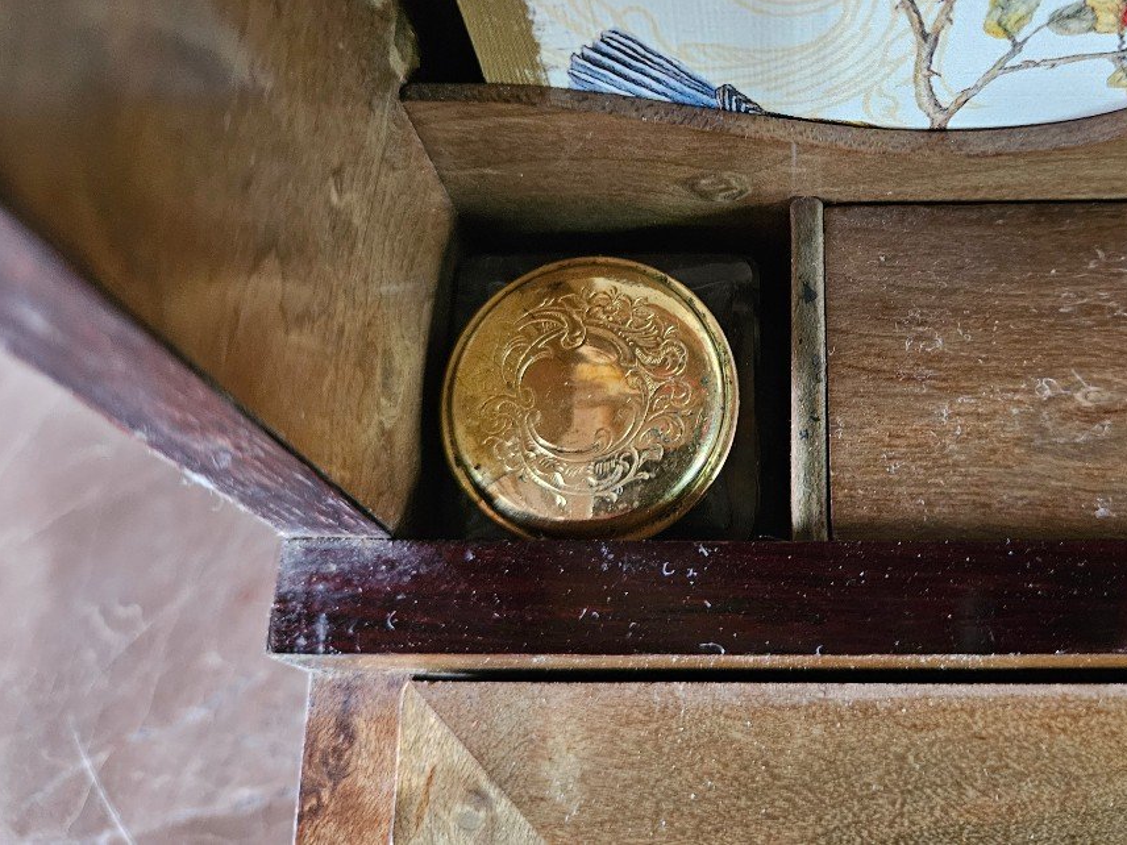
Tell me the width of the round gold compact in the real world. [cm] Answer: ~5 cm
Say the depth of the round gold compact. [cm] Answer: ~24 cm
